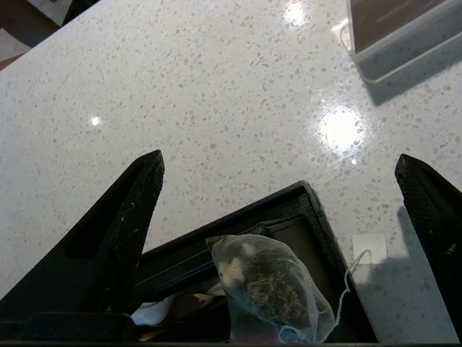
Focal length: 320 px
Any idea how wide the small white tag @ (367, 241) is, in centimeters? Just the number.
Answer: 2.0
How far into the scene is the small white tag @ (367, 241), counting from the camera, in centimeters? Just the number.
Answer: 20.3
